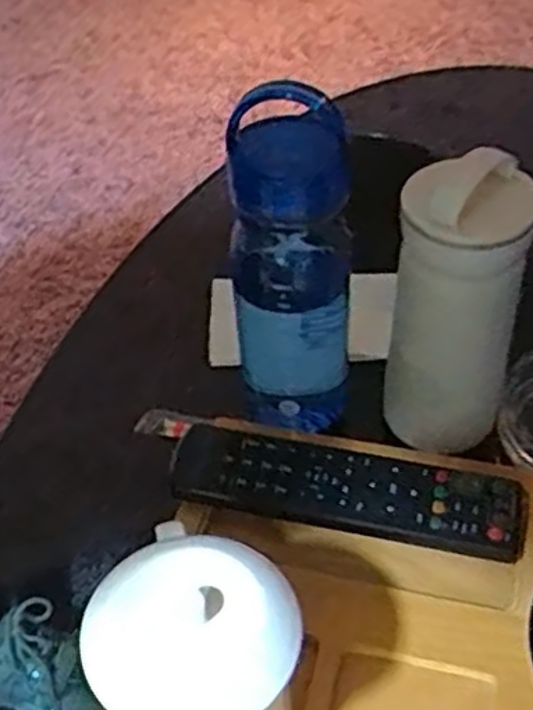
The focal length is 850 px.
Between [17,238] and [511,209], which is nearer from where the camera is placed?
[511,209]

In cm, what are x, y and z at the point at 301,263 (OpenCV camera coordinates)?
(1.9, -4.9, 47.0)

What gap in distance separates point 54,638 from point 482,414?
1.659 ft

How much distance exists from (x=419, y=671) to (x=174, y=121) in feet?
4.398

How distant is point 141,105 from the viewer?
166.7 cm

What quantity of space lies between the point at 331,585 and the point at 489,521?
0.091 m

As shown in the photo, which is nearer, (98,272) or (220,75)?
(98,272)

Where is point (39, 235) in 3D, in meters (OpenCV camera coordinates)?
(-0.376, -0.196, 1.419)

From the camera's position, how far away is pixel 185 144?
60.84 inches

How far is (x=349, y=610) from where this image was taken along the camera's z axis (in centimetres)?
42.9

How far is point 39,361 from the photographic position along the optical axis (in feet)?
3.978

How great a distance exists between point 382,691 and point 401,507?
0.096 meters

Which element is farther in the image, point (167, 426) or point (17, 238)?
point (17, 238)

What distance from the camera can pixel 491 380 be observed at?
1.692 feet

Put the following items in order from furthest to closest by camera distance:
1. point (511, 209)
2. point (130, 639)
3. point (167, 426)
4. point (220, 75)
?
point (220, 75) > point (167, 426) > point (511, 209) > point (130, 639)

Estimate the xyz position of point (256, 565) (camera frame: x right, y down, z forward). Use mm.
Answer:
(-4, 83, 328)

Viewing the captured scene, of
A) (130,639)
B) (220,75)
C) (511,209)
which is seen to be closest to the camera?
(130,639)

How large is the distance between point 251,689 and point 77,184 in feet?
4.452

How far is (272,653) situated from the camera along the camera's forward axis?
1.015 ft

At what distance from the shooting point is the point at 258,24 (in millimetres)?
2142

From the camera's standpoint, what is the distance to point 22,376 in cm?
119.5

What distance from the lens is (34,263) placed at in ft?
4.578

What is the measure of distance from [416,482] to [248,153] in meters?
0.194
